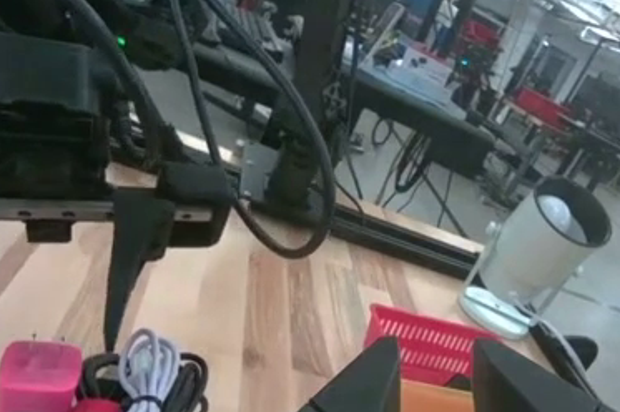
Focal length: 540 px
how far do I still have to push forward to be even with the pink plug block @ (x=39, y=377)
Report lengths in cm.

12.5 cm

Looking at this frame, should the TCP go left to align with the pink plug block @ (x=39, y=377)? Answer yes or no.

yes

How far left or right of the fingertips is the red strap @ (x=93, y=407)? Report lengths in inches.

left: 6.2 in

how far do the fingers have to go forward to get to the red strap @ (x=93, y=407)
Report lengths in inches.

5.1 in

